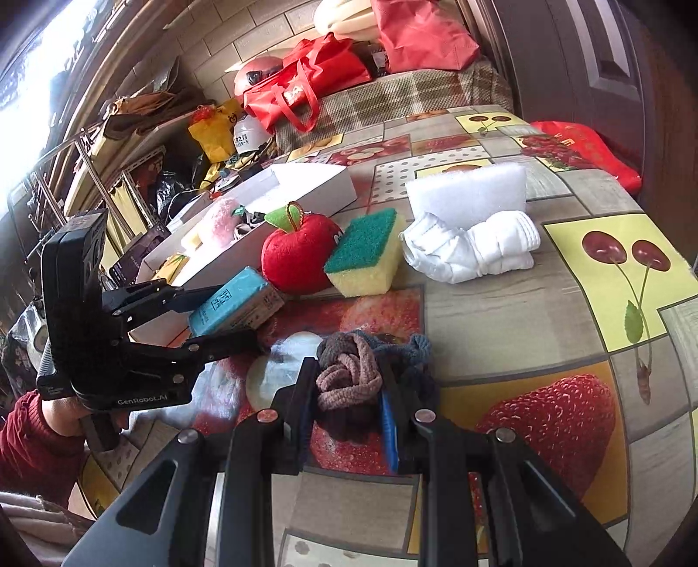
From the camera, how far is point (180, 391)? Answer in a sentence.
Point (180, 391) sits about 0.125m away.
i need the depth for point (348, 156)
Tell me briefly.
Close to 0.447m.
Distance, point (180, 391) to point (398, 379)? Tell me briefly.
~0.119m
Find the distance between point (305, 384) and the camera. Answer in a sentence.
That's 0.099m.
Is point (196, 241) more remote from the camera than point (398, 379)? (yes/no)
Yes
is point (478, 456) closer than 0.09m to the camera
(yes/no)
Yes
